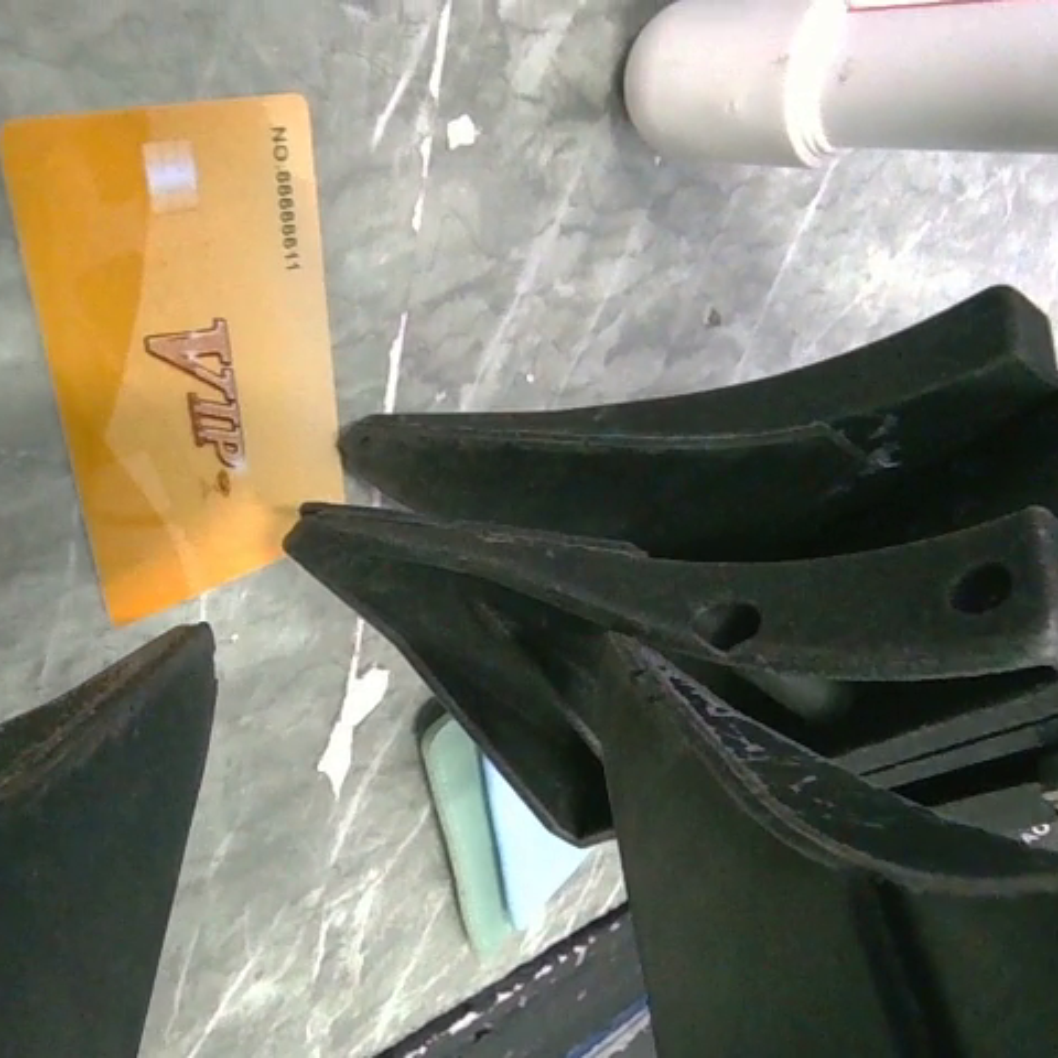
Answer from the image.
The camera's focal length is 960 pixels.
the orange credit card major axis length (m) = 0.084
